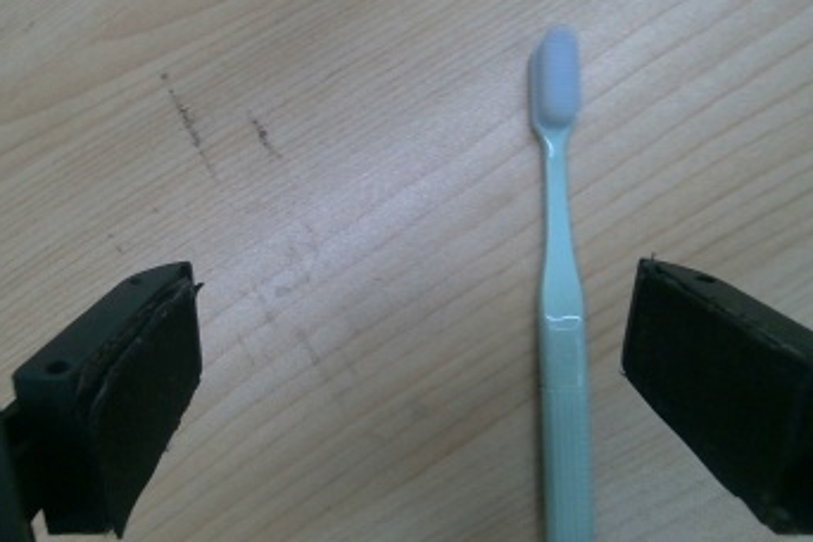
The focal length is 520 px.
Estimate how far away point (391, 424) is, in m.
0.161
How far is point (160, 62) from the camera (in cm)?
17.9
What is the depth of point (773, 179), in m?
0.147
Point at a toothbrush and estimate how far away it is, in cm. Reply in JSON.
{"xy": [562, 317], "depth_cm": 14.9}
